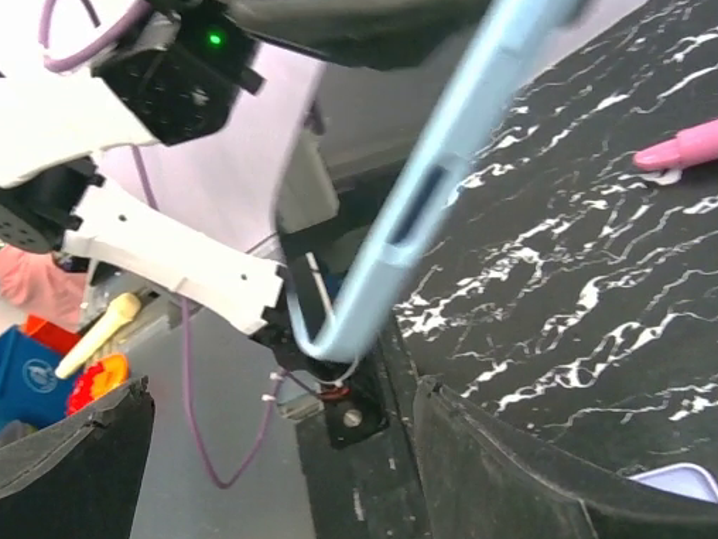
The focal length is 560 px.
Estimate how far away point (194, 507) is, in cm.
68.1
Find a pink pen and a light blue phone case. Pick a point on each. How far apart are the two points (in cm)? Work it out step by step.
Pink pen: pixel (713, 140), depth ≈ 46.0 cm
Light blue phone case: pixel (536, 2), depth ≈ 8.7 cm
Offset in the image plane ≈ 33.2 cm
Depth offset = 46.0 − 8.7 = 37.3 cm
Straight-line distance = √(offset in the image plane² + depth offset²) = √(33.2² + 37.3²) = 49.9 cm
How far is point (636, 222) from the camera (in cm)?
49.5
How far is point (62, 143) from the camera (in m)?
0.363
